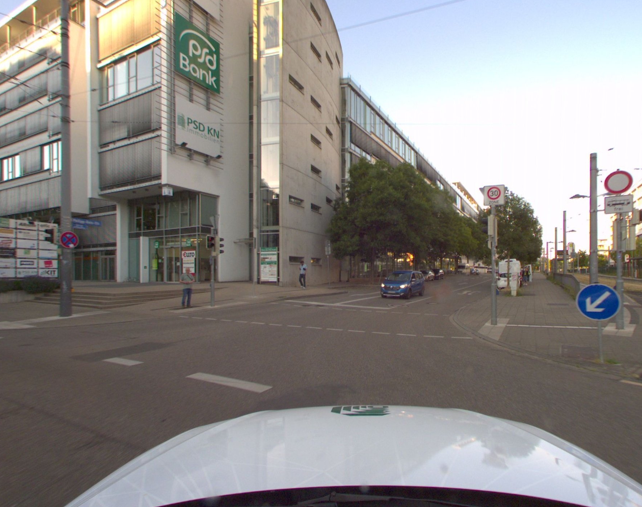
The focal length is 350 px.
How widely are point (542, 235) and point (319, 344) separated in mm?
35465

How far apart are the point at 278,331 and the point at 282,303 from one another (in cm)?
779

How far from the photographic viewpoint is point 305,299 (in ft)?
64.0

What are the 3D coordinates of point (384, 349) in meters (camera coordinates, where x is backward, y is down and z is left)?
(-7.02, 1.95, -1.32)

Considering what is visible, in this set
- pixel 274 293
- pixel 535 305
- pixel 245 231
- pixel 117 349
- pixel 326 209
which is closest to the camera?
pixel 117 349

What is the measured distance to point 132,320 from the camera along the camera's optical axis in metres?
12.7

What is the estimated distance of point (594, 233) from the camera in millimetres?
14579

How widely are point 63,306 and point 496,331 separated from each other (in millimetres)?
17978

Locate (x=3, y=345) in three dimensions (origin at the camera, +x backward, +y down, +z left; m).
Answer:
(-8.66, 2.11, 7.18)

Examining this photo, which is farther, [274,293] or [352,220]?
[352,220]

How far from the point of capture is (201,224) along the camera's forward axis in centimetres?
2607

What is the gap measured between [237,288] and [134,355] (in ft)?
50.6

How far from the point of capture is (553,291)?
23.7 meters

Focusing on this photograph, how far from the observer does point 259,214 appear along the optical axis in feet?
85.0

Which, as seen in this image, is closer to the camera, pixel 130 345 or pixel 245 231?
pixel 130 345

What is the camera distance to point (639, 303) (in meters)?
14.9

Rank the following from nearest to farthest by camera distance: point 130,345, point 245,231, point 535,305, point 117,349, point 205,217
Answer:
point 117,349 < point 130,345 < point 535,305 < point 205,217 < point 245,231

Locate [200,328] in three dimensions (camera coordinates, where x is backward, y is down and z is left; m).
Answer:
(-10.58, 2.19, 3.47)

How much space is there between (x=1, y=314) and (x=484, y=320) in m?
17.8

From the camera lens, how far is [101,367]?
6.30 metres

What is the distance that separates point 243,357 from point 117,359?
2349mm

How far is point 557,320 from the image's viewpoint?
34.3 feet

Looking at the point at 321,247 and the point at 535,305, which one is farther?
the point at 321,247
